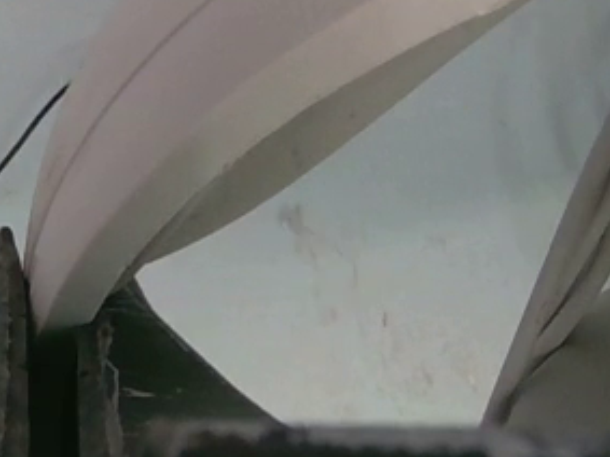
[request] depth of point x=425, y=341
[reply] 15.0 inches
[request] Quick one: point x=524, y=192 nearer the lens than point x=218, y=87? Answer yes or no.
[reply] no
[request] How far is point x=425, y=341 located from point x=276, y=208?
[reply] 3.0 inches
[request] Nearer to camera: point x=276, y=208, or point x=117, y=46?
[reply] point x=117, y=46
